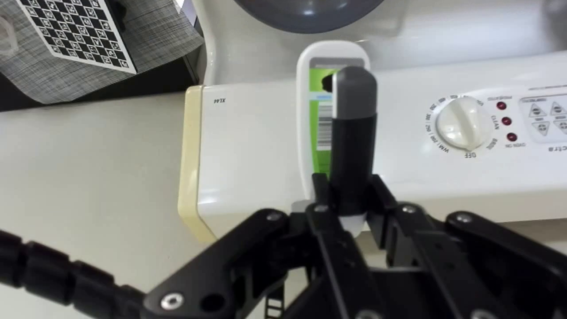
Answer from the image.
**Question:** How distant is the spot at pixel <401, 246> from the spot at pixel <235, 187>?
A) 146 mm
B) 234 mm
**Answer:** B) 234 mm

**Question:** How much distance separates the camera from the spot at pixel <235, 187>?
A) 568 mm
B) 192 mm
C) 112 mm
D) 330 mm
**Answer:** D) 330 mm

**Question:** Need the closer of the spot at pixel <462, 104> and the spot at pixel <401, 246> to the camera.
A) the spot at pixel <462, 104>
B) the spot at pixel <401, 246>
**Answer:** B) the spot at pixel <401, 246>

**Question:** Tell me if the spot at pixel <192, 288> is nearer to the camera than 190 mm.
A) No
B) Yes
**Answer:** B) Yes

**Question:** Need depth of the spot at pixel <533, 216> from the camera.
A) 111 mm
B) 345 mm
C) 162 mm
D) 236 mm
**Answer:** B) 345 mm

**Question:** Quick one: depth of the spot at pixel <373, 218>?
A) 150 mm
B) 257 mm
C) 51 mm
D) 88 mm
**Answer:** A) 150 mm

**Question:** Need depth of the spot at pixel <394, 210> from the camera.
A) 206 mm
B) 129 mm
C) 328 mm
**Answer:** B) 129 mm

